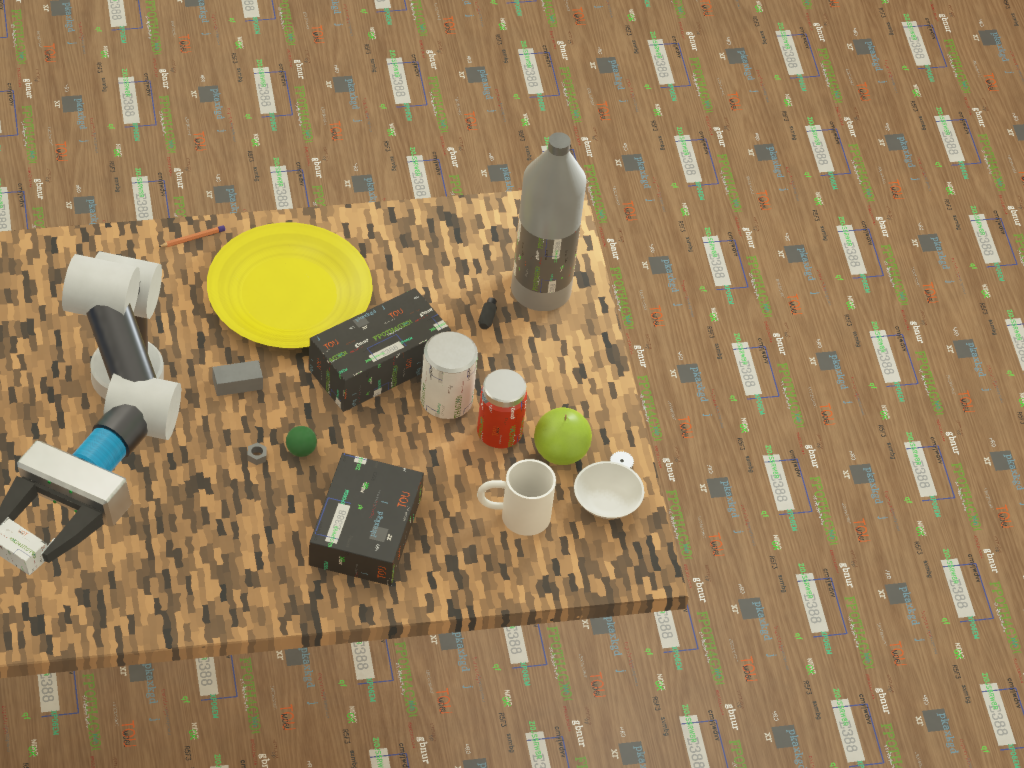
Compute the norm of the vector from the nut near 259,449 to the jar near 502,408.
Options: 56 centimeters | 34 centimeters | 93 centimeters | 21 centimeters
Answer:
34 centimeters
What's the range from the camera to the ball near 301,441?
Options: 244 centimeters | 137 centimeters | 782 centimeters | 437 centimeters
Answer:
437 centimeters
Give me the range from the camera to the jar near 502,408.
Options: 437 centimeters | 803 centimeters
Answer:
437 centimeters
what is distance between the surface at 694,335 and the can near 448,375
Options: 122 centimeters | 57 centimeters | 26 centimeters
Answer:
122 centimeters
